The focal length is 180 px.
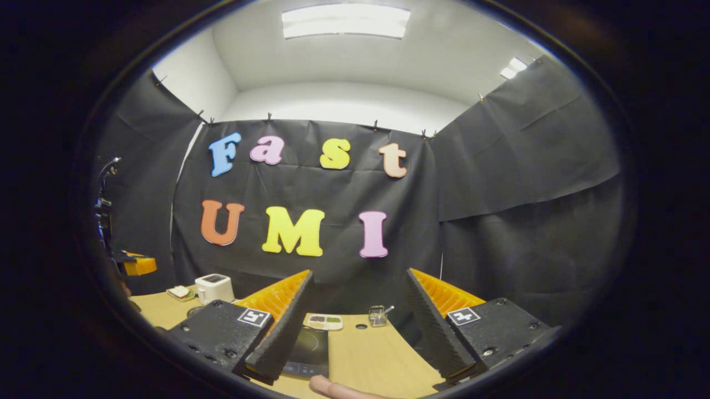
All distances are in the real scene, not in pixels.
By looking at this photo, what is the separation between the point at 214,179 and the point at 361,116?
6.500 ft

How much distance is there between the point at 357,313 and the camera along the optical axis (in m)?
0.892

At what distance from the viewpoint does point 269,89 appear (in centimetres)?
243.0

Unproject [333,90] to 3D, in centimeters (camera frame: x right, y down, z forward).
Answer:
(-39.6, -216.5, 241.0)

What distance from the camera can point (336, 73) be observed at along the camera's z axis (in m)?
2.354

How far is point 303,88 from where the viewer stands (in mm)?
2411

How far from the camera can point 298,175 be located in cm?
114.8

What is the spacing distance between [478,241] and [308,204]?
100.7cm

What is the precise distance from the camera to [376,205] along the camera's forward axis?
113.1cm

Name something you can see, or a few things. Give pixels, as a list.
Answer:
- black induction cooktop (308,344)

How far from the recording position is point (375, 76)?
2.384m

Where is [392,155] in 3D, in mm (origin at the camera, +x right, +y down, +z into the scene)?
(263, -410, 1280)

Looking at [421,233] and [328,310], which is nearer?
[328,310]

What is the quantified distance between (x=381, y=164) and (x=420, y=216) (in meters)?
0.493

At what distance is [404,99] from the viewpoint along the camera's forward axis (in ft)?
7.967

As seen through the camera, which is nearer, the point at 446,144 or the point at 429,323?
the point at 429,323

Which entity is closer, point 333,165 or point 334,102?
point 333,165

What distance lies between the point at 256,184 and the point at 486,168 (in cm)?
139.7
